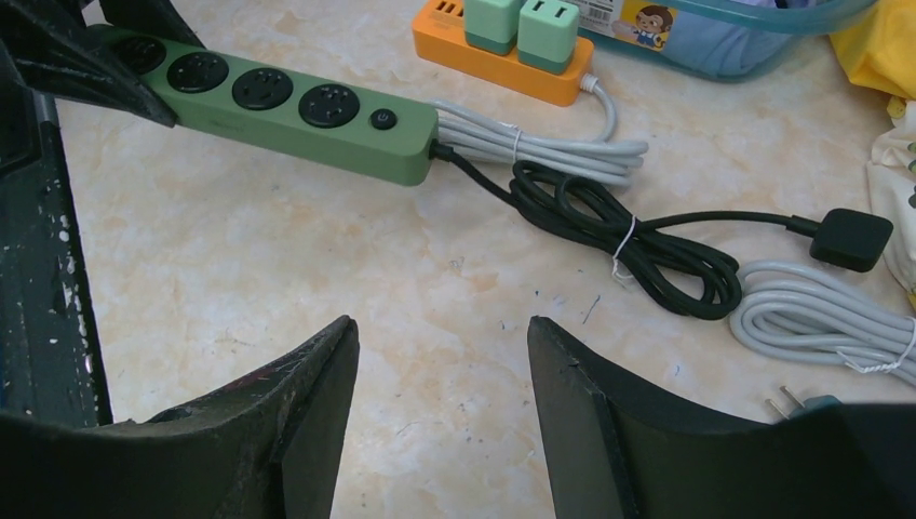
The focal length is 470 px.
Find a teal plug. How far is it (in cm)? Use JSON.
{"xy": [544, 42], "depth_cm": 34.7}
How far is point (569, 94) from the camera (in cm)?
38.5
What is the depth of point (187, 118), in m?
0.297
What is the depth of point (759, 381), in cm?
29.3
